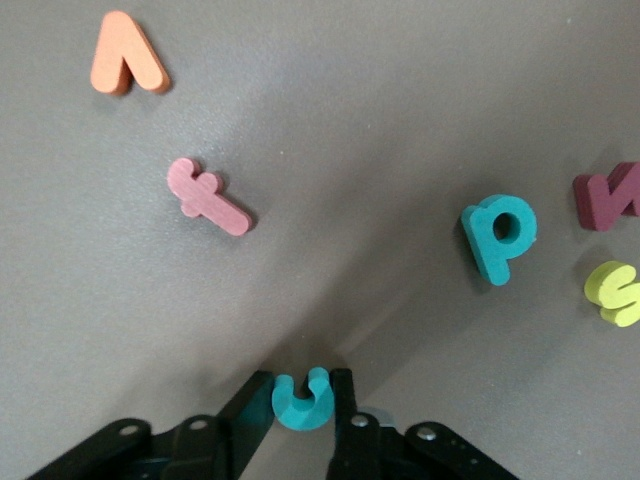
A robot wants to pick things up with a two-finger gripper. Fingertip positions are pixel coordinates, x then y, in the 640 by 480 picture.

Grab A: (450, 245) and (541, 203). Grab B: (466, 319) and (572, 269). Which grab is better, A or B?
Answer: A

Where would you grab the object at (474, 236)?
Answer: [[444, 260], [554, 211]]

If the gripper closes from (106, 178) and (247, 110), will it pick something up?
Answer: No

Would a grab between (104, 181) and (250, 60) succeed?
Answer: No

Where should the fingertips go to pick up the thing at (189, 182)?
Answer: [[154, 220], [265, 173]]

